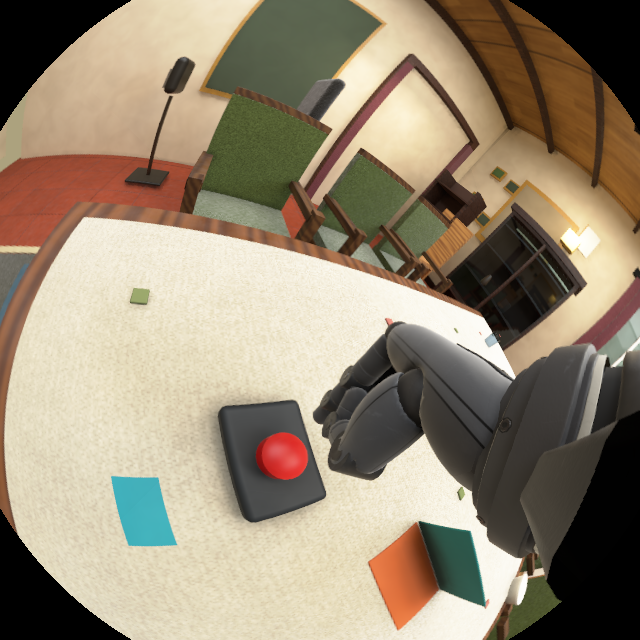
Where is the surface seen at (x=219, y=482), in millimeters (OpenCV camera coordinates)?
(-95, 154, 158)

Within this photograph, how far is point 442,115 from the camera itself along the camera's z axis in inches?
80.63

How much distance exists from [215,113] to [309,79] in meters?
1.140

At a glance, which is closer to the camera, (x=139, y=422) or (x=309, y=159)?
(x=139, y=422)

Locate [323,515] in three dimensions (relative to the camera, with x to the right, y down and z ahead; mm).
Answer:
(4, 217, 182)

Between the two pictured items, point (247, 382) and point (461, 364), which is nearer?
point (461, 364)

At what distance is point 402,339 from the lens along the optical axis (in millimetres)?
106

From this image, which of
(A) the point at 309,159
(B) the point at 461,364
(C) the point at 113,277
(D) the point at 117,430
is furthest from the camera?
(A) the point at 309,159

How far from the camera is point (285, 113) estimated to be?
710mm

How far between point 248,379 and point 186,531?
184 mm

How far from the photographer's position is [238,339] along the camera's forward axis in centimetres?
26.9

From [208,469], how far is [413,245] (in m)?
2.020

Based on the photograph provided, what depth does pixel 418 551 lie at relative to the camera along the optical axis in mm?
180

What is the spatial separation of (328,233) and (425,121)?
3.011 meters

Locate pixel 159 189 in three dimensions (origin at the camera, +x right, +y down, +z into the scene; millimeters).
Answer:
(-1500, -1220, 1459)

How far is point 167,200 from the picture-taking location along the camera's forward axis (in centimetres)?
143.8

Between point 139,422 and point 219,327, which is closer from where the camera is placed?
point 139,422

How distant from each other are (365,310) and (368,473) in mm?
406

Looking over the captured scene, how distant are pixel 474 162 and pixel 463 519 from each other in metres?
5.136

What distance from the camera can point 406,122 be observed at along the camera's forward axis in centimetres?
217.4

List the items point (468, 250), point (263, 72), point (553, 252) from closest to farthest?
point (263, 72) → point (553, 252) → point (468, 250)

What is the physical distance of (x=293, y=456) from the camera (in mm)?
165

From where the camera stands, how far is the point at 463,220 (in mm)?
2324
